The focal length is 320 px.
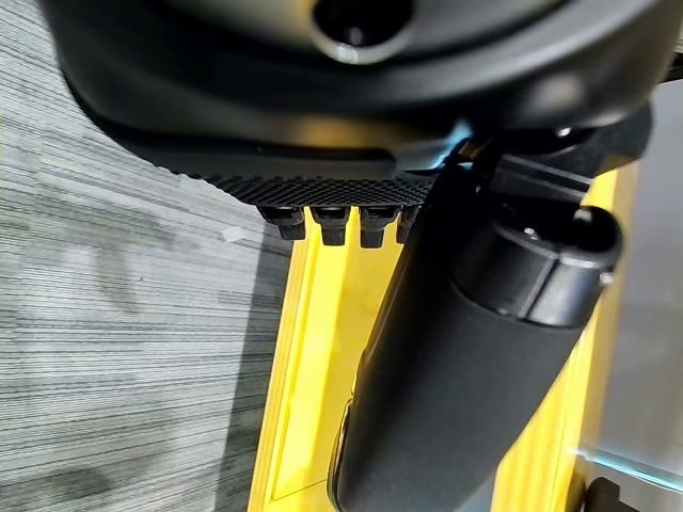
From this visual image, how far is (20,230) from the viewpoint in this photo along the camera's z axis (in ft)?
1.401

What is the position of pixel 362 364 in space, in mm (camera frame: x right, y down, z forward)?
(1, 24, 80)

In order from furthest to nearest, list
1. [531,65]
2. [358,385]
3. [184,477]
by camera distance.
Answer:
[184,477] → [358,385] → [531,65]

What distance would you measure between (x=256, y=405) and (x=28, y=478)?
36.4 cm

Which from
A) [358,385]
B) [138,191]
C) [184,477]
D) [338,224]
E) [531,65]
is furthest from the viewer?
[184,477]

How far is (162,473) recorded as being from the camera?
579mm

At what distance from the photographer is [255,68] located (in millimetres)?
46

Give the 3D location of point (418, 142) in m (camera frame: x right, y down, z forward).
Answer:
(0.011, -0.023, 0.057)

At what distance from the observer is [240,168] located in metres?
0.067

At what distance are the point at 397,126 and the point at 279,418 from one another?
0.556 metres

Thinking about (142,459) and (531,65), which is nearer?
(531,65)

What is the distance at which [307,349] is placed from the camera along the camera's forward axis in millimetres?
542

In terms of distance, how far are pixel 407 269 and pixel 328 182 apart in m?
0.030

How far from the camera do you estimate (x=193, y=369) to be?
607 mm

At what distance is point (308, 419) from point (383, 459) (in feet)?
1.748

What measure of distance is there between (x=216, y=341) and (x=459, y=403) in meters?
0.652

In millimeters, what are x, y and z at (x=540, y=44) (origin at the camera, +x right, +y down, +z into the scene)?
(24, -29, 41)

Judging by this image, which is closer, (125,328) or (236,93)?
(236,93)

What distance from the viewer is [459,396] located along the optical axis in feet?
0.213

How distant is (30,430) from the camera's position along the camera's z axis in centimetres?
44.9

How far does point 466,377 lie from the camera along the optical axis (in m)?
0.063

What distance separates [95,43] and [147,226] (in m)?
0.586

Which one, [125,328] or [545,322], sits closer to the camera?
[545,322]
